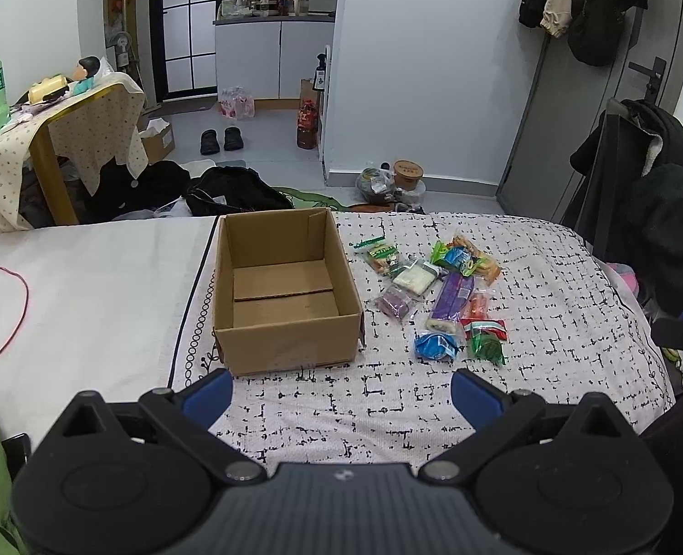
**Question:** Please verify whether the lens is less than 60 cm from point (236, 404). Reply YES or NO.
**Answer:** YES

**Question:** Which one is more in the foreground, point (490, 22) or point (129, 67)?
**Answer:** point (490, 22)

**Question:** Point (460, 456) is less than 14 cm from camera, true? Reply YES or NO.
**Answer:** YES

